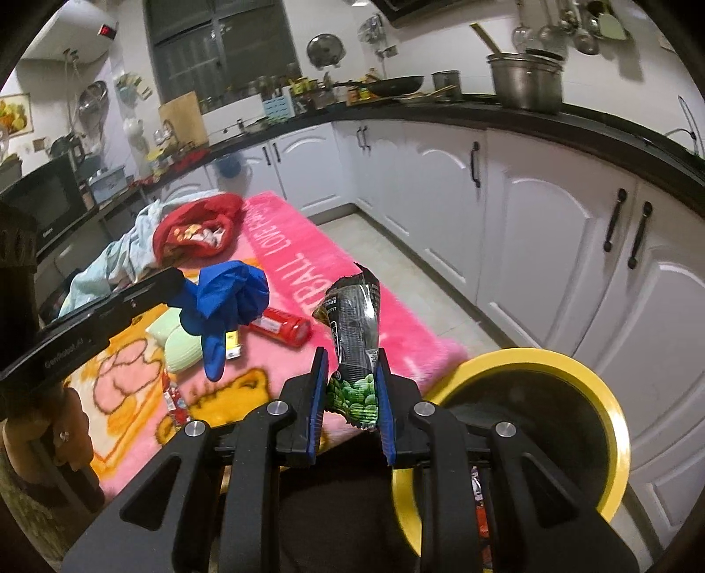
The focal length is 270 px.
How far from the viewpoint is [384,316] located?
30.3 cm

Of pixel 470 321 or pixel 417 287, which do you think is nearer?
pixel 470 321

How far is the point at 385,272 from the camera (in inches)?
51.47

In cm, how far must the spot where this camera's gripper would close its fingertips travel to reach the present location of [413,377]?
13.2

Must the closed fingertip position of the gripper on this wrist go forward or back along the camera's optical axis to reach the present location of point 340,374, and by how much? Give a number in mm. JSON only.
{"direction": "back", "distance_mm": 25}

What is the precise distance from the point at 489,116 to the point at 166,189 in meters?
1.68

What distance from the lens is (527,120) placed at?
36.7cm

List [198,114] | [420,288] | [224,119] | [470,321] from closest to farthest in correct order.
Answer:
1. [470,321]
2. [420,288]
3. [198,114]
4. [224,119]

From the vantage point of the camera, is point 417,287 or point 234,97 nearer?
point 417,287

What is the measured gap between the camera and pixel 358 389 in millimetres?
101

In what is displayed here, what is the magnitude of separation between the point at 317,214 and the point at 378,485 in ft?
5.62

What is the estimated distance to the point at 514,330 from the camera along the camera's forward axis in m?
0.70

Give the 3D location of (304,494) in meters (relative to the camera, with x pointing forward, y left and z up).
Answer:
(0.219, 0.047, -0.212)

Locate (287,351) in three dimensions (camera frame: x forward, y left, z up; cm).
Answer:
(28.7, 6.8, -6.8)

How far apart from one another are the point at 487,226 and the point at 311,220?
1.33 m

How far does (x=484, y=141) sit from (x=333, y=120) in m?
1.20

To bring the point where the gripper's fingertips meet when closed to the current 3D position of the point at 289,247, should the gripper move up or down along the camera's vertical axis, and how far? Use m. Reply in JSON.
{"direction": "up", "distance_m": 0.112}

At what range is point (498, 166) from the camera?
53.3 cm

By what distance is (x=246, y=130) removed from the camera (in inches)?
65.92

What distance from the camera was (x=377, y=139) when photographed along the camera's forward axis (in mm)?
1071

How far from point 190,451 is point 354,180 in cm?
168.2

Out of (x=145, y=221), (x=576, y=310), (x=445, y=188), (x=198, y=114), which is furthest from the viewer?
(x=198, y=114)

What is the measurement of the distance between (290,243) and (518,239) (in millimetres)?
536

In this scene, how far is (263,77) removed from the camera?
61.34 inches

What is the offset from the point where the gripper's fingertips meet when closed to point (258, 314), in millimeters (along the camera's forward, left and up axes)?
(53, 65, 20)

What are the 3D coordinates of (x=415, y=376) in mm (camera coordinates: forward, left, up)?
(239, -61, -81)

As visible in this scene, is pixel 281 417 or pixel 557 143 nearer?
pixel 281 417
